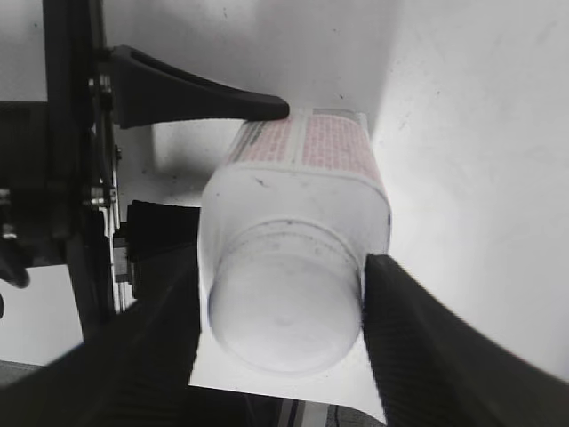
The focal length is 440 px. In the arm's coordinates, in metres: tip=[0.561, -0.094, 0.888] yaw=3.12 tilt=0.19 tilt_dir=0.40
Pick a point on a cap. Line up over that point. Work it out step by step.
Cap: at (284, 311)
Spot straight below the gripper: (282, 289)
Error right in the picture ≈ 0.003 m
Error up in the picture ≈ 0.006 m (measured in the arm's xy plane; from this camera angle, the point appears below the landing spot)
Picture right, in the arm's axes = (cos(yaw), sin(yaw)) = (cos(3.12), sin(3.12)) = (-1.000, 0.022)
Picture up, in the arm's axes = (-sin(yaw), cos(yaw)) = (-0.022, -1.000)
Move = error right × picture right + error up × picture up = 0.003 × (-1.000, 0.022) + 0.006 × (-0.022, -1.000) = (-0.003, -0.006) m
Target = tip + move = (0.561, -0.094) + (-0.003, -0.006) = (0.558, -0.100) m
Length of the move = √((-0.003)² + (-0.006)²) = 0.007 m
Lined up already (within 0.02 m)? 0.007 < 0.02, so yes
